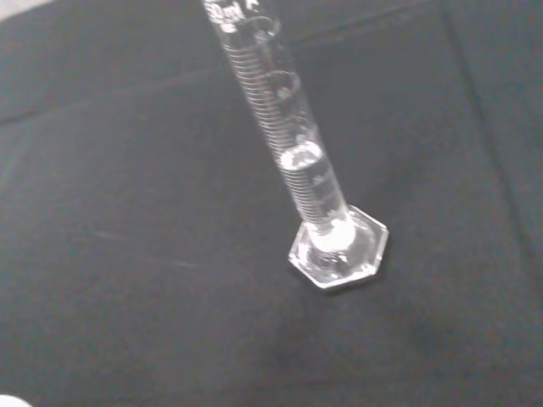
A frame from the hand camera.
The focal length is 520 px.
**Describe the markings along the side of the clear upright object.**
It has a series of evenly spaced pale lines running up its side, with printed characters near the top.

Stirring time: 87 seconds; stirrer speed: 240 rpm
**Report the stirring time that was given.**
87 seconds

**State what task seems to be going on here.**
A wrist or hand-held camera is viewing a graduated cylinder, perhaps to handle it or check the liquid inside.

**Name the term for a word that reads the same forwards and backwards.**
A palindrome

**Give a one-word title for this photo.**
Measurement

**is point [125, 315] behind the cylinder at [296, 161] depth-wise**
Yes

